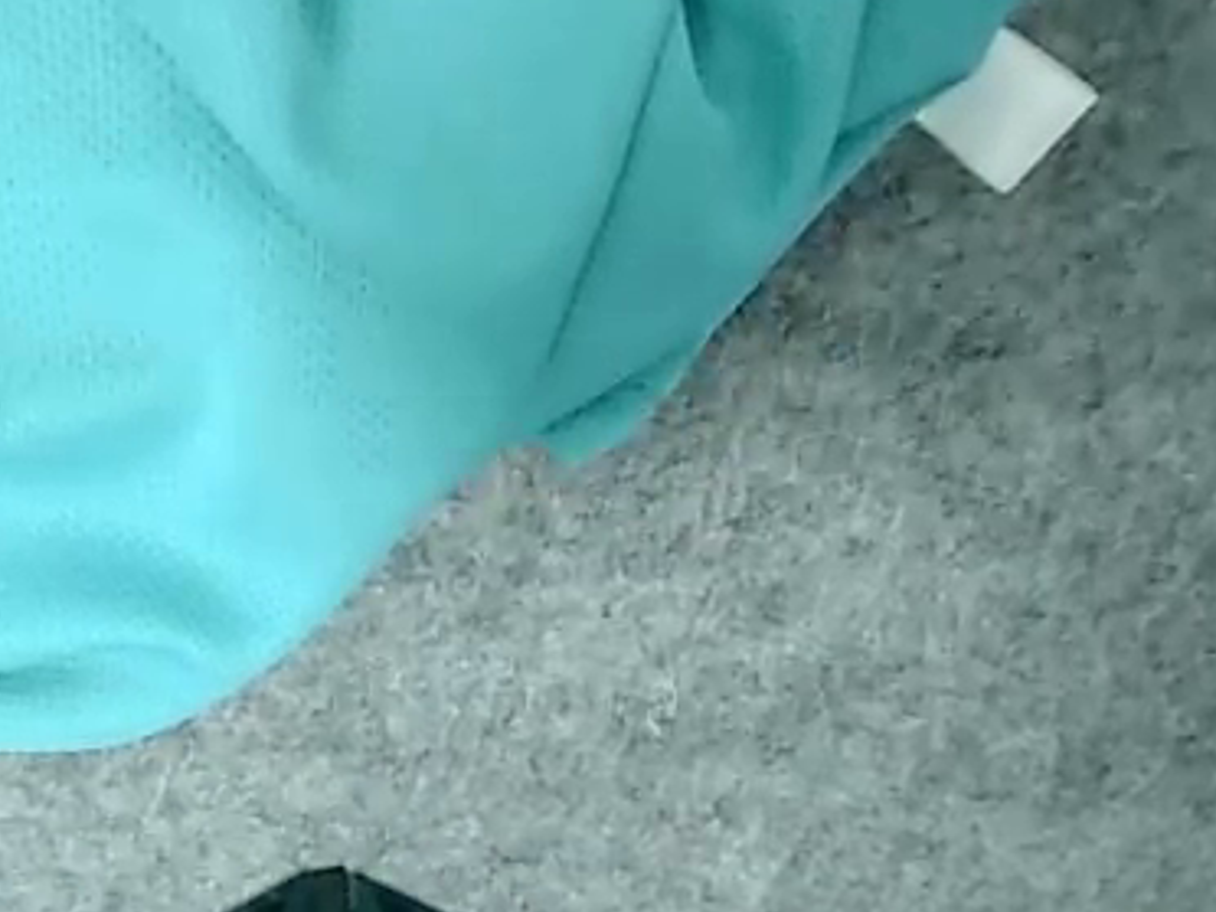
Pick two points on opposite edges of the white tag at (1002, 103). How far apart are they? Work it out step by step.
True size ≈ 1.1 cm
Opposite edges: (973, 75), (1051, 150)
Size in the image = √((1051 - 973)² + (150 - 75)²) = 108 px
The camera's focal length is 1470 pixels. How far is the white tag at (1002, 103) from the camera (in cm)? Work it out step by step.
Distance = focal length · true size / size in the image = 1470 · 1.1 / 108 = 15.0 cm
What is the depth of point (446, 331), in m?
0.142
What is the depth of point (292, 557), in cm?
16.2
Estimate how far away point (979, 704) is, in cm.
19.6
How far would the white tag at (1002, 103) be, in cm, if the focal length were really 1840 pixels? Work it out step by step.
Distance = focal length · true size / size in the image = 1840 · 1.1 / 108 = 18.7 cm
